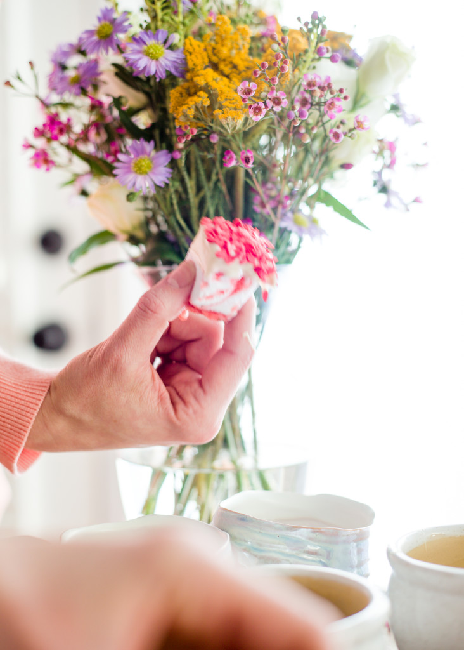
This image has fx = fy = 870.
Q1. Which of the two, the glass vase or the yellow flower cluster near <215, 77>, is further from the camera?
A1. the glass vase

Q2. distance from camera to the white ceramic jar near <297, 529>? No need to be exact.
A2. roughly 52 centimeters

Q3. Identify the one closer to the camera: pixel <276, 504> or the white bowl near <151, 526>.
A3. the white bowl near <151, 526>

Q4. Of pixel <336, 385> and pixel <191, 321>, which has the smaller depth?
A4. pixel <191, 321>

Q5. Please determine how far apart pixel <336, 385> and the white ceramic jar near <297, 529> are. No need to be exact.
A5. roughly 42 centimeters

Q6. What's the distance from my viewpoint to pixel <264, 528>? No need to be exact.
A6. roughly 52 centimeters

